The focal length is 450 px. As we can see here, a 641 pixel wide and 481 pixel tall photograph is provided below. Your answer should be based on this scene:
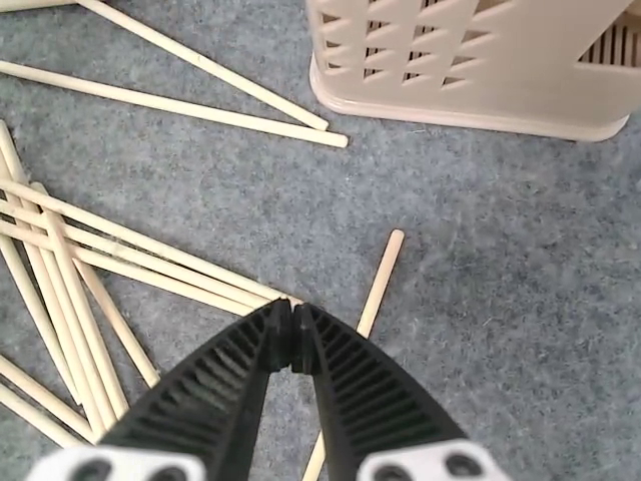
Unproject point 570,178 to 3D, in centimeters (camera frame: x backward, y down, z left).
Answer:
(-20.2, -2.8, -10.7)

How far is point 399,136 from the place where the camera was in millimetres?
209

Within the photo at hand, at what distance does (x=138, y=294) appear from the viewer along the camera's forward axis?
0.674 ft

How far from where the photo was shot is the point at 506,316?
0.195m

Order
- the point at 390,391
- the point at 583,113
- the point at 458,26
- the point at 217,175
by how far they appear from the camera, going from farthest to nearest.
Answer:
the point at 217,175, the point at 583,113, the point at 458,26, the point at 390,391

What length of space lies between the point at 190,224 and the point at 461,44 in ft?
0.444

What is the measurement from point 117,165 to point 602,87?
0.206 m

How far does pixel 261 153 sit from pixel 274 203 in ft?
0.082

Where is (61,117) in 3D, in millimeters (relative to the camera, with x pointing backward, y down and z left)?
(-219, -60, 130)

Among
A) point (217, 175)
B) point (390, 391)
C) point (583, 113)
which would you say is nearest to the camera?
point (390, 391)

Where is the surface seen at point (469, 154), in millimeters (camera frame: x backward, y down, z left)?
(-206, -39, -63)

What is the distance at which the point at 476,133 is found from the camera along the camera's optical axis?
0.679 feet

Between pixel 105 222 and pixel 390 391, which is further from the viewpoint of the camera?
pixel 105 222

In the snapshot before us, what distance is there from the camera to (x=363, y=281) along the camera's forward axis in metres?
0.201

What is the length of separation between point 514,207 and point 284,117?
0.369 feet

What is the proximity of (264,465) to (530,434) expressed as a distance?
11.2 cm

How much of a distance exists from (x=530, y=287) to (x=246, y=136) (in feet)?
0.475

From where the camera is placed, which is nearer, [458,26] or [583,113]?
[458,26]

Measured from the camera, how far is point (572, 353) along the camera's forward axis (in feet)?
0.630

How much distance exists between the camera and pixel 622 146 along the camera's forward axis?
20.2 centimetres

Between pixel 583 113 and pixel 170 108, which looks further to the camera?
pixel 170 108

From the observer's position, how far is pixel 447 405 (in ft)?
0.632

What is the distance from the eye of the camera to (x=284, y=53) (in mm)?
218
